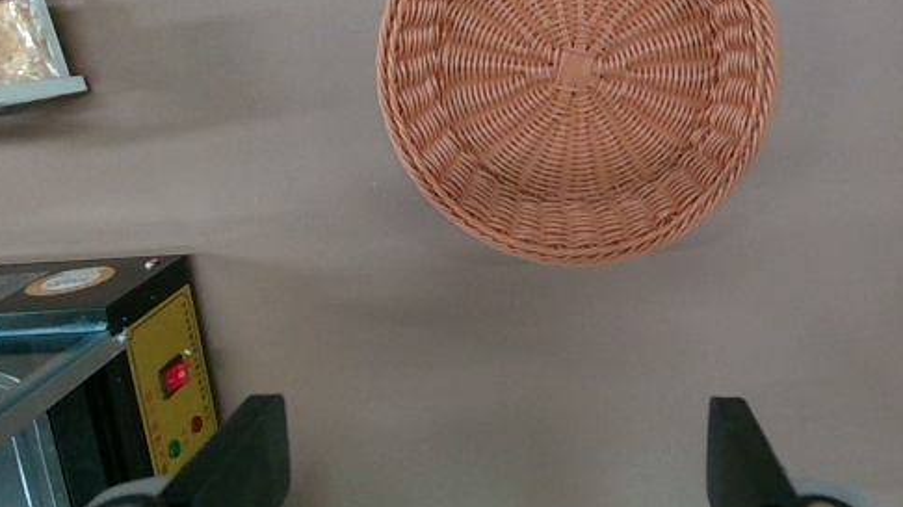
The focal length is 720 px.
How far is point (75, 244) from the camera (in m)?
0.63
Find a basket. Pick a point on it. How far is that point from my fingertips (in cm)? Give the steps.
Where the fingertips would meet: pixel (503, 407), depth ~ 16.3 cm
Basket: pixel (578, 51), depth ~ 56.5 cm
Forward = object depth - fingertip depth = 56.5 - 16.3 = 40.2 cm
Right of the fingertips ~ 2.9 cm
Down from the fingertips ~ -15.1 cm
Straight-line distance = sqrt(forward**2 + right**2 + down**2) = sqrt(40.2**2 + 2.9**2 + (-15.1)**2) = 43.0 cm
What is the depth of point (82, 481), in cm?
52.5
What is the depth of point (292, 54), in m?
0.58
